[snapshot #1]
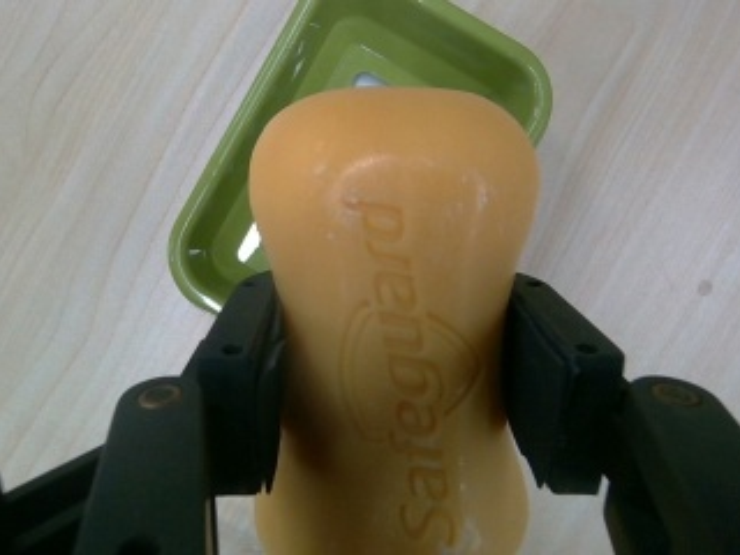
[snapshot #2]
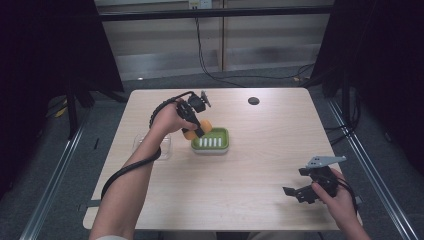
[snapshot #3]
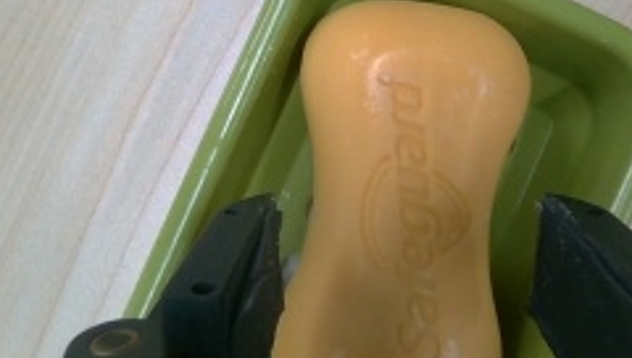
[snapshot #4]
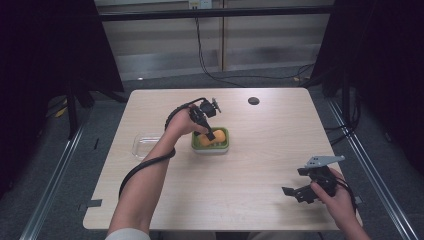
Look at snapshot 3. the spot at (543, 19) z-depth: 128 millimetres
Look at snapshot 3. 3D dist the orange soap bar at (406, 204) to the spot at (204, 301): 40 millimetres
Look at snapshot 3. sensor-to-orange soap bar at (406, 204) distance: 96 millimetres
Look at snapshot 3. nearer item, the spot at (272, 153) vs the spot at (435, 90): the spot at (435, 90)
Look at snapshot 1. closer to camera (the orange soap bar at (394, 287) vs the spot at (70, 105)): the orange soap bar at (394, 287)
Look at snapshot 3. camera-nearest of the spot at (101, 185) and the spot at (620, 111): the spot at (620, 111)
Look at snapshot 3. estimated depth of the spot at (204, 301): 70 millimetres
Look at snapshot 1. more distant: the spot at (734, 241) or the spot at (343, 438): the spot at (734, 241)
